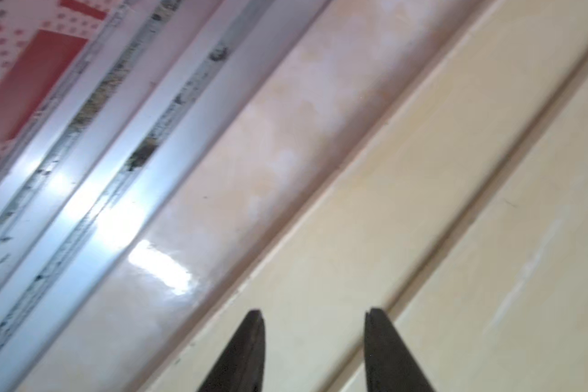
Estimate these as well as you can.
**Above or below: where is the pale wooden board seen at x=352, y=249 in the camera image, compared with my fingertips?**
above

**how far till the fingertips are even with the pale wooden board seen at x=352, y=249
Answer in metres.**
0.062 metres

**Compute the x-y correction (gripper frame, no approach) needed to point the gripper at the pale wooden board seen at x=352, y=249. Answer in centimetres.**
right 2.1 centimetres, then down 2.8 centimetres

